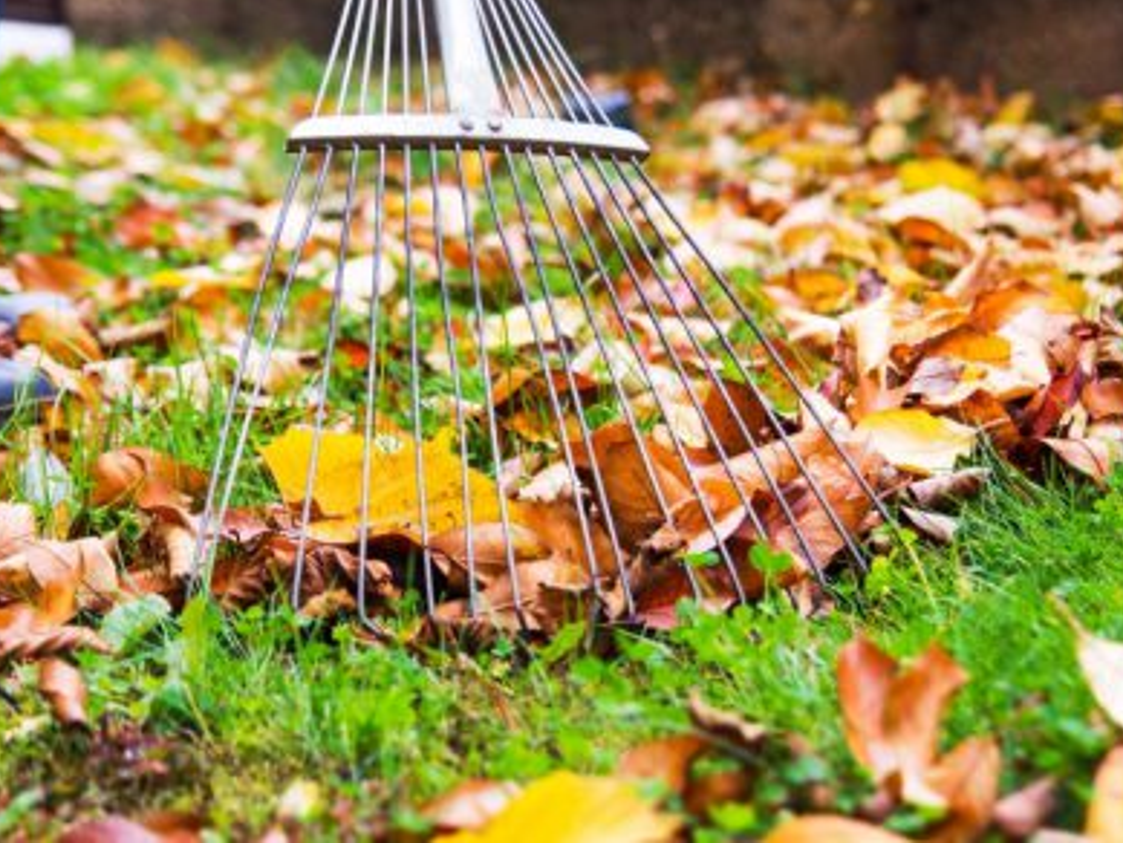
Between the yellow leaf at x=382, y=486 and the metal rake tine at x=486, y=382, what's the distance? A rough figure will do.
about 10cm
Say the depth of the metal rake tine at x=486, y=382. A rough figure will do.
about 143cm
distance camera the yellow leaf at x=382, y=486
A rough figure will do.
about 147cm
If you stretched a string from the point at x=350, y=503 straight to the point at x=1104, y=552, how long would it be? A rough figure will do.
about 43cm
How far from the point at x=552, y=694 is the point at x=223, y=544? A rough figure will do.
about 25cm
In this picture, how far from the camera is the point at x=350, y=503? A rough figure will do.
about 148cm
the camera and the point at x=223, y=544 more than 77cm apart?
yes
